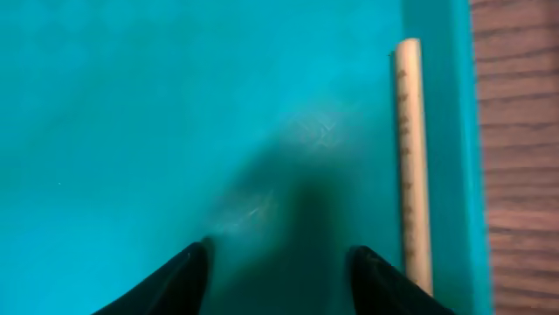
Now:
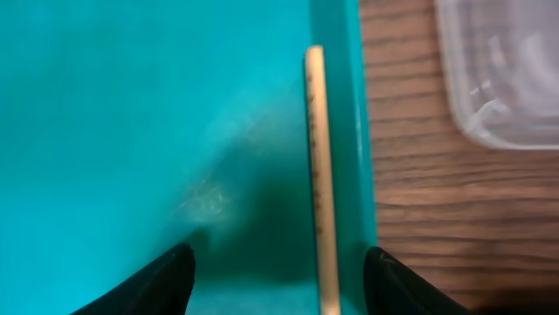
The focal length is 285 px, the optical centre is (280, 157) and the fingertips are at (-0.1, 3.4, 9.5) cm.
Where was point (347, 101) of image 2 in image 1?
[449, 101]
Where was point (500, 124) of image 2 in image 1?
out of view
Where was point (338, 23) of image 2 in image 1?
[442, 11]
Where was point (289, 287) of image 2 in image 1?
out of view
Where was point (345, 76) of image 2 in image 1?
[447, 73]
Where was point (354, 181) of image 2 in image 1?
[461, 197]
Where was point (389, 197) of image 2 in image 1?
[494, 218]
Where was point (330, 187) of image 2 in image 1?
[426, 202]
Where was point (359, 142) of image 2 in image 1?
[467, 148]
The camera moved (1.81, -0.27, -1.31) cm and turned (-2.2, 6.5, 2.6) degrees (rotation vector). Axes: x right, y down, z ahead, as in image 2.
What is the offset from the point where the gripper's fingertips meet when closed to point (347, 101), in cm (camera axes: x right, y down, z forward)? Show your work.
Same point in image 1: (449, 101)
Lens distortion: small
Corrected for the turn = (449, 101) rotated by (2.2, -6.5, -2.6) degrees = (406, 87)
Shift in x = 406 - 347 = 59 px
Pixels from centre = 406 - 280 = 126 px
Depth = (focal length * move right - pixels from centre * move ahead) / shift = (285 * 1.81 - 126 * (-1.31)) / 59 = (515.85 - (-165.06)) / 59 = 680.91 / 59 = 11.5 cm
Right of the camera = (x - centre x) * depth / focal length = (347 - 280) * 11.5 / 285 = 2.7 cm
Down from the camera = (y - centre y) * depth / focal length = (101 - 157) * 11.5 / 285 = -2.3 cm
Offset = (right, down, depth) - fingertips = (2.7, -2.3, 11.5) - (-0.1, 3.4, 9.5) = (2.8, -5.7, 2.0) cm
Would the fingertips close on that exact spot? no
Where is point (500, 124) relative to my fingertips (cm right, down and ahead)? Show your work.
Same point in image 1: out of view, so can't triangulate
Depth by eye: about 12.4 cm
Right of the camera = (x - centre x) * depth / focal length = (500 - 280) * 12.4 / 285 = 9.6 cm
Down from the camera = (y - centre y) * depth / focal length = (124 - 157) * 12.4 / 285 = -1.4 cm
Offset = (right, down, depth) - fingertips = (9.6, -1.4, 12.4) - (-0.1, 3.4, 9.5) = (9.7, -4.8, 2.9) cm
Would the fingertips close on that exact spot? no
